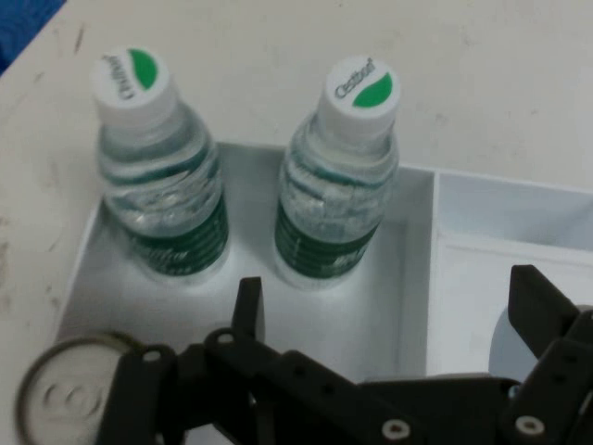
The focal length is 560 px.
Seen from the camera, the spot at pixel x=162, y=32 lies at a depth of 0.456 meters.
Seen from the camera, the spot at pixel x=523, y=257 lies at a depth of 0.318 meters.
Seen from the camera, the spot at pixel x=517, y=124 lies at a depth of 0.441 meters.
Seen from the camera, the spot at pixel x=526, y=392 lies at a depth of 0.102 meters.
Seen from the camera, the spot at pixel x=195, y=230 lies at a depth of 0.290 meters.
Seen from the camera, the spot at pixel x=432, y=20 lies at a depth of 0.478 meters.
